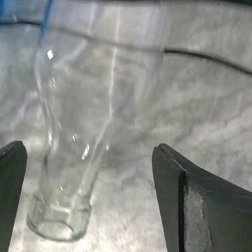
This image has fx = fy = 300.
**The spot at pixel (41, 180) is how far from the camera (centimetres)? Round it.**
around 20 cm

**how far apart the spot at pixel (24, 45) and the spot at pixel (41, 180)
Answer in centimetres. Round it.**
around 9 cm

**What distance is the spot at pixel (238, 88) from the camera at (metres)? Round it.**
around 0.18 m

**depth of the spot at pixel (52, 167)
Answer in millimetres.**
around 199 mm

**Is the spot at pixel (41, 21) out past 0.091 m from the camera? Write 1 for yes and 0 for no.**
1

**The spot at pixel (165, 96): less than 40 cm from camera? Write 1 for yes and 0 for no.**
1

